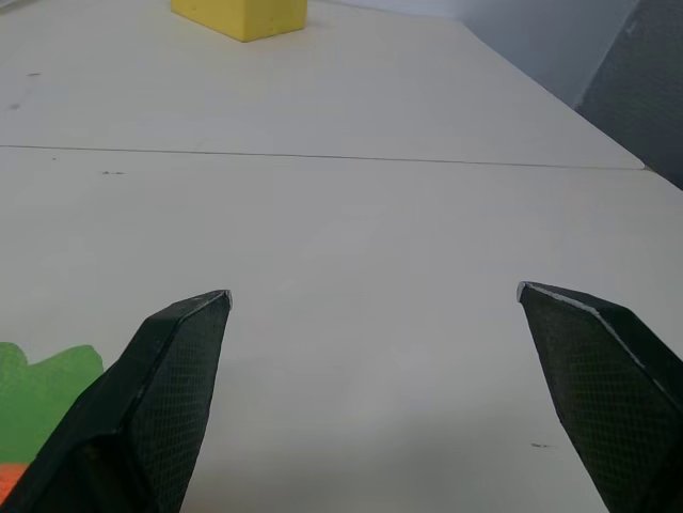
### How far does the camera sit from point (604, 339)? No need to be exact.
7 cm.

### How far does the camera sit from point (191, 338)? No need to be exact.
8 cm.

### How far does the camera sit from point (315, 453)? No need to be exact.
13 cm.

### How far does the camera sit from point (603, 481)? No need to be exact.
7 cm.

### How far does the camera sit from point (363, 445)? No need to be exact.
13 cm.

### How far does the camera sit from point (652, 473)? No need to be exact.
6 cm.

